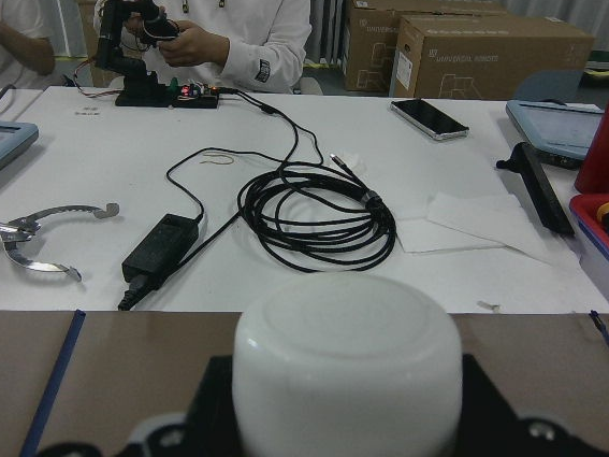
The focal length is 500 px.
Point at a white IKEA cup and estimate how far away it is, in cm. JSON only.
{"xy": [347, 360], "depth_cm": 11.3}
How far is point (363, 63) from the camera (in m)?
2.908
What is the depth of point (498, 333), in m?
0.453
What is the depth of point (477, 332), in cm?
45.3
